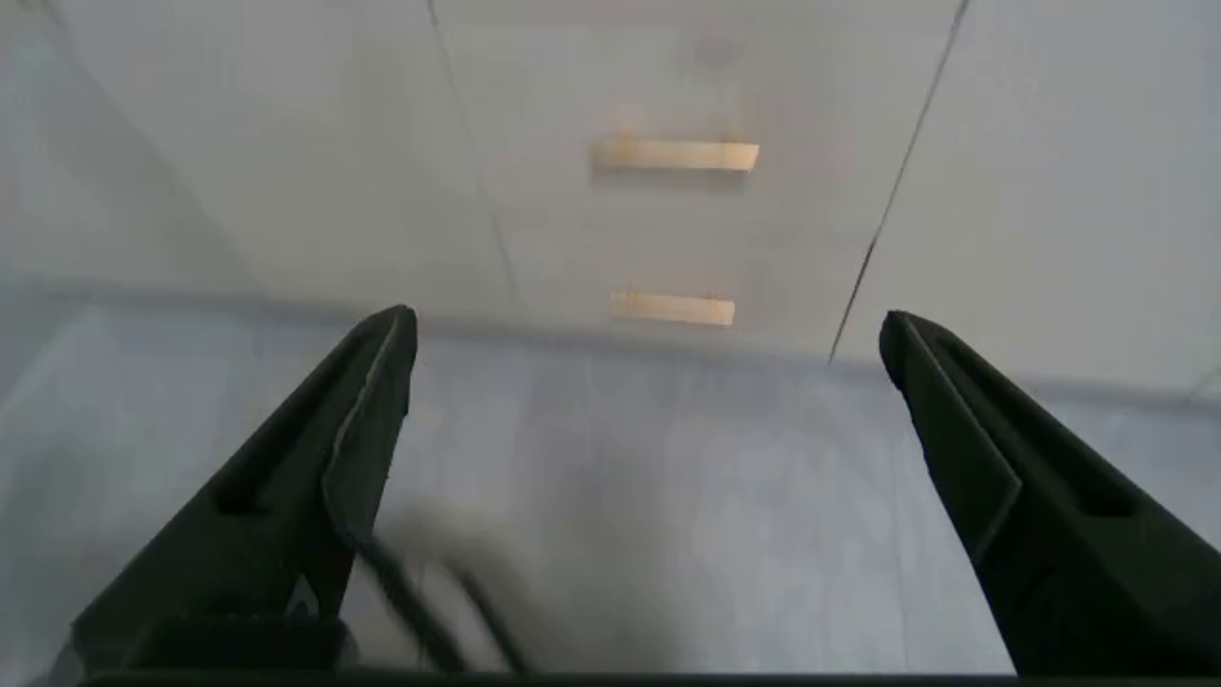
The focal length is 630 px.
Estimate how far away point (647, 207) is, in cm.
61.6
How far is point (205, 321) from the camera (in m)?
1.038
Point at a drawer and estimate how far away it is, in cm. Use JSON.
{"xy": [798, 77], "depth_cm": 47.8}
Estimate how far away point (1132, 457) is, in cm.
76.5
